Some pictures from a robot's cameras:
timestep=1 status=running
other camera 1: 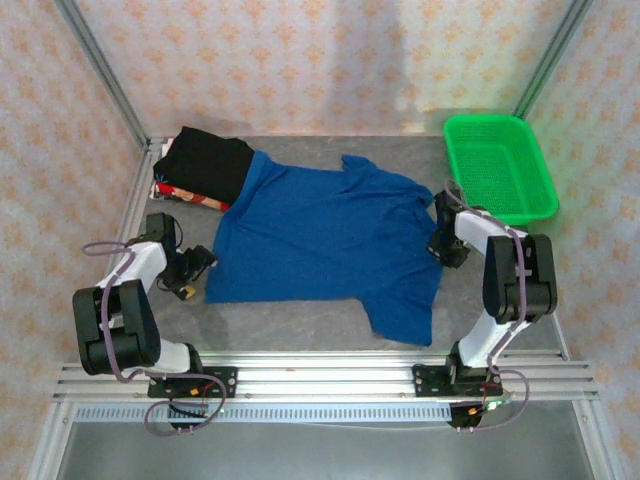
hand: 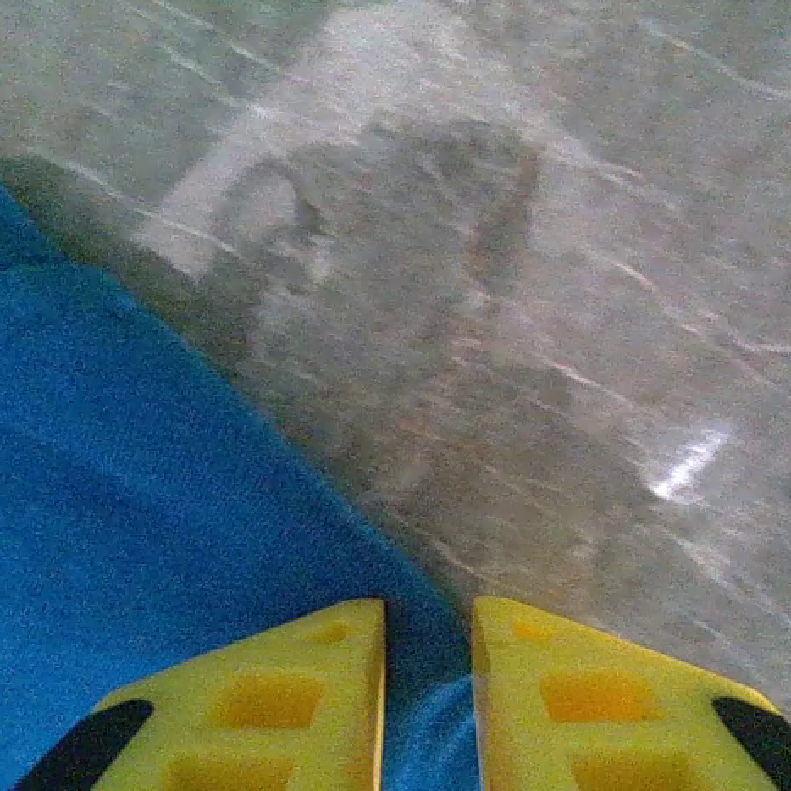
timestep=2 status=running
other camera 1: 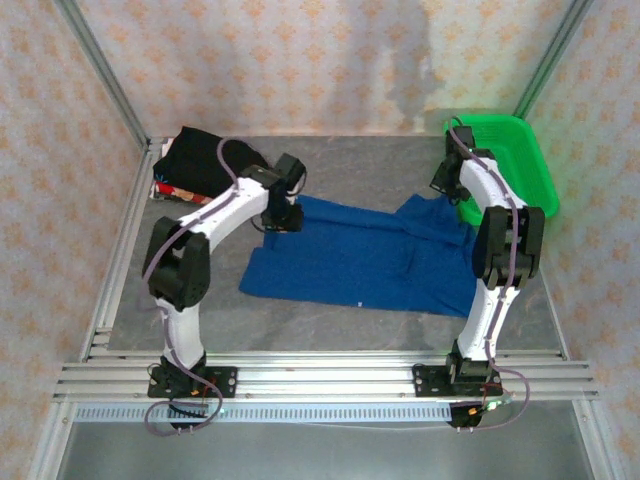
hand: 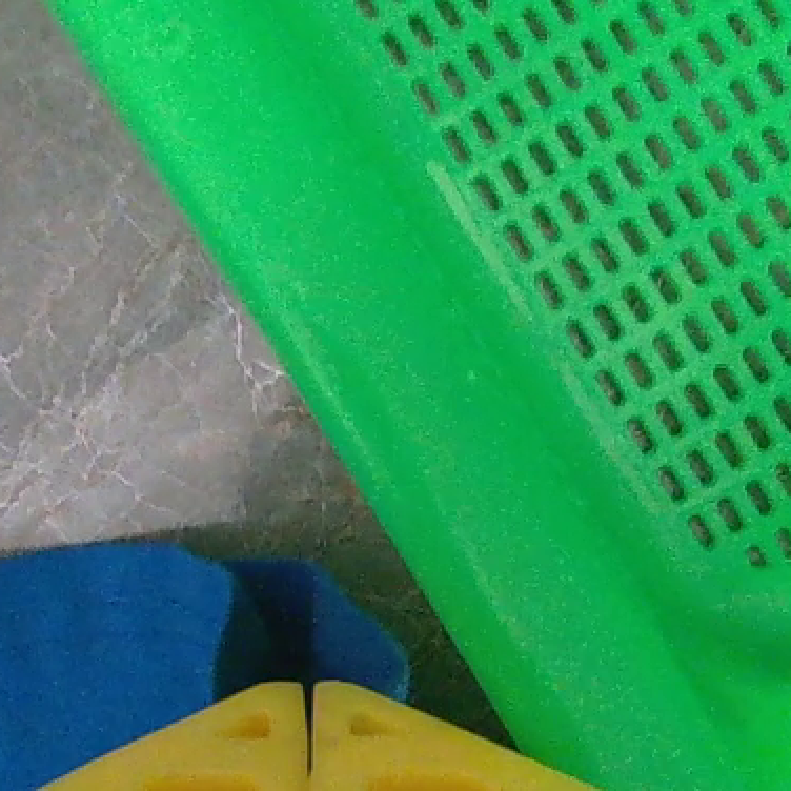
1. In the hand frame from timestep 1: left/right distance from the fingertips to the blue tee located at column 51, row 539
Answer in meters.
left: 0.051 metres
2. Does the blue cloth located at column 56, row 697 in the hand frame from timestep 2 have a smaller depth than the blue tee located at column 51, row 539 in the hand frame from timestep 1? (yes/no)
no
